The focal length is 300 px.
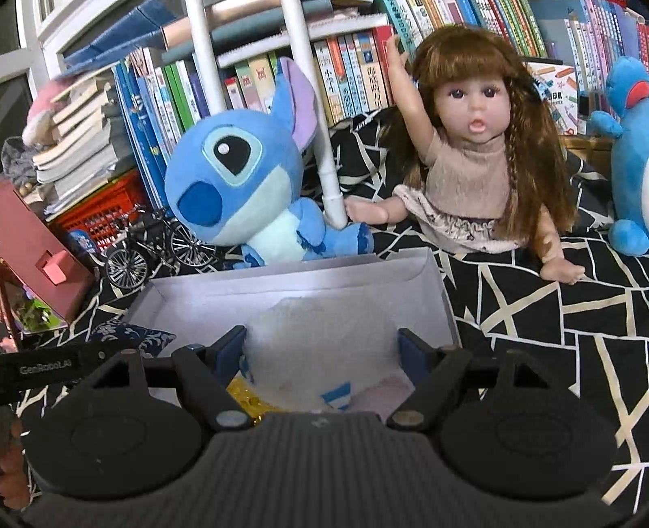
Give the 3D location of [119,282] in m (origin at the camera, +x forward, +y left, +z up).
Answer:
(0.367, 0.292, -0.032)

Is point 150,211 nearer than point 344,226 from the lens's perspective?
No

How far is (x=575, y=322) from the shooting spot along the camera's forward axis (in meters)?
0.180

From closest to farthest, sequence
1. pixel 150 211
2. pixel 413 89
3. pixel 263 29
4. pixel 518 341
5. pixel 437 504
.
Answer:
1. pixel 437 504
2. pixel 518 341
3. pixel 413 89
4. pixel 263 29
5. pixel 150 211

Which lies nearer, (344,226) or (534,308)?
(534,308)

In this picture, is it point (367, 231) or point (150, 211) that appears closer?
point (367, 231)

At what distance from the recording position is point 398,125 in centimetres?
28.9

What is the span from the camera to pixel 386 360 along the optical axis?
0.135m

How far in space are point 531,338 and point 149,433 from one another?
0.243m

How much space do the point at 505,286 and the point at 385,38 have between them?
277mm

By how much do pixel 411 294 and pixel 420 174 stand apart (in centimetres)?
13.8

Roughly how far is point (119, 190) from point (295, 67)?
27.6cm

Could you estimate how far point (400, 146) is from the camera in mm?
305

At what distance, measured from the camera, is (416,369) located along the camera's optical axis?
0.378 ft

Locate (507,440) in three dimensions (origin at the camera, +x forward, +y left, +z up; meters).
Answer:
(0.046, -0.039, -0.038)

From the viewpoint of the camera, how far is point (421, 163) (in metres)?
0.298

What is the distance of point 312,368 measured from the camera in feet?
0.438

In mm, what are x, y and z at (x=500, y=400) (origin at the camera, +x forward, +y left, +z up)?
(60, -45, -35)

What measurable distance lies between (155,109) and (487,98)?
0.368 metres

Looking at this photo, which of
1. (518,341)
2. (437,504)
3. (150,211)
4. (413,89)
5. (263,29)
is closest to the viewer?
(437,504)

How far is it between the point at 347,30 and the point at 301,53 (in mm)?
64

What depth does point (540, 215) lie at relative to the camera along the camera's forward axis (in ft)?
0.727

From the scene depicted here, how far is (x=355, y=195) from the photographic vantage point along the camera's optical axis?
334mm
